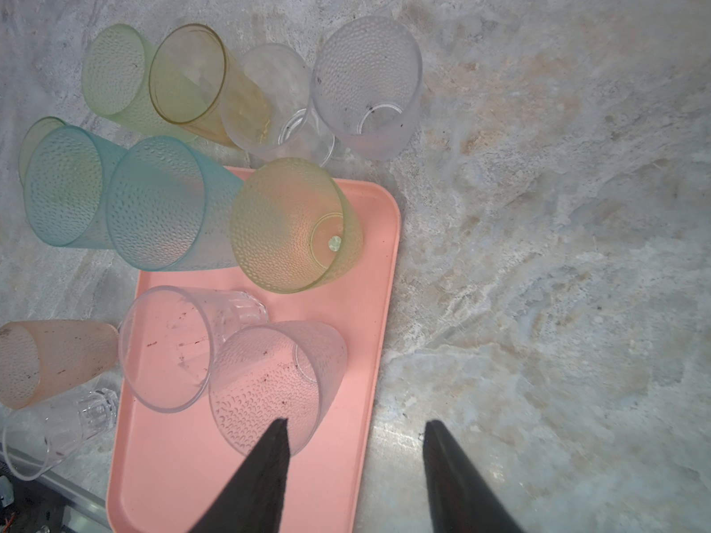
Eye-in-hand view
Let me know whether point (478,466) is farther from the camera than 60 cm.
no
So which is further, point (565,443) or point (20,358)?
point (20,358)
What's the camera's distance to point (161,418)?
about 32.4 cm
Give me the direct distance from point (565,443) to point (357,295).
about 19.3 cm
Point (182,88) is how far from point (478,466)?
about 38.7 cm
